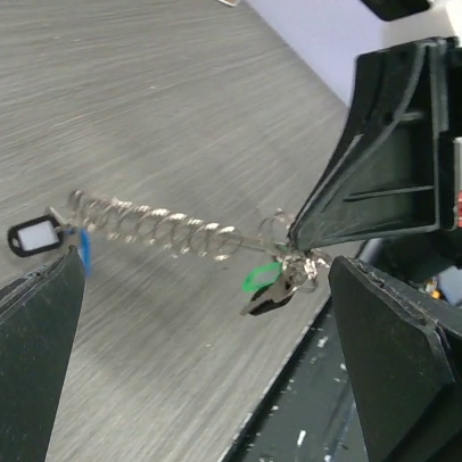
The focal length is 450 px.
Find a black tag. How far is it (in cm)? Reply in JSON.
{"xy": [40, 236], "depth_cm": 30.1}
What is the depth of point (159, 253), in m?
0.366
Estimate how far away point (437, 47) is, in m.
0.221
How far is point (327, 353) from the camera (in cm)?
40.2
